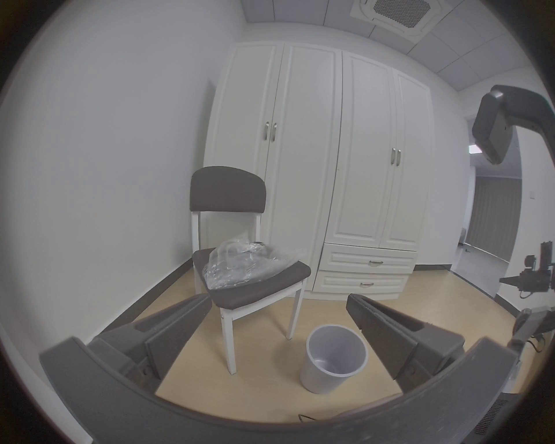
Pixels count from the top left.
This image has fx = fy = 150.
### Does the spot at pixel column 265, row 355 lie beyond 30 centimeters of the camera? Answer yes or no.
Yes

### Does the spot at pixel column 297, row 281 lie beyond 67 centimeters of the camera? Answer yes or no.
No

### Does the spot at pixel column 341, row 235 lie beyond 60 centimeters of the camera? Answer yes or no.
Yes

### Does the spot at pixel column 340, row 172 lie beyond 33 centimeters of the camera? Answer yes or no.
Yes

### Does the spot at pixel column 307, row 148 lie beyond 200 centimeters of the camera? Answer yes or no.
No

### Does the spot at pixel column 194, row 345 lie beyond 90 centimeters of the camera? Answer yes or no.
No

